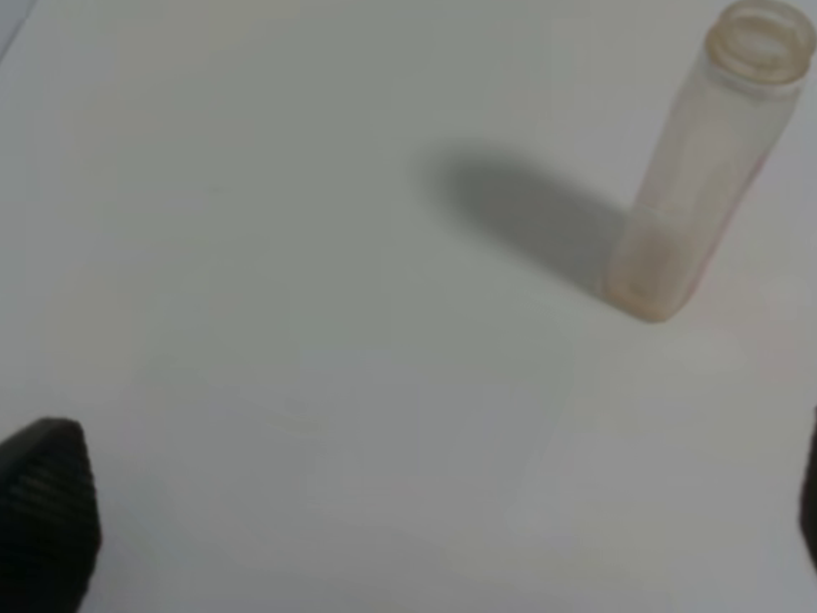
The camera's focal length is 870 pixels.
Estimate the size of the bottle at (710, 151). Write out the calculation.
Physical span ≈ 13.7 cm
Edges: (632, 313), (783, 4)
Span in pixels = sqrt((783 - 632)^2 + (313 - 4)^2) = 344 px
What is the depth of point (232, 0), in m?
0.518
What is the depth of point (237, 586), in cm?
29.4
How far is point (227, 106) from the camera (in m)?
0.459
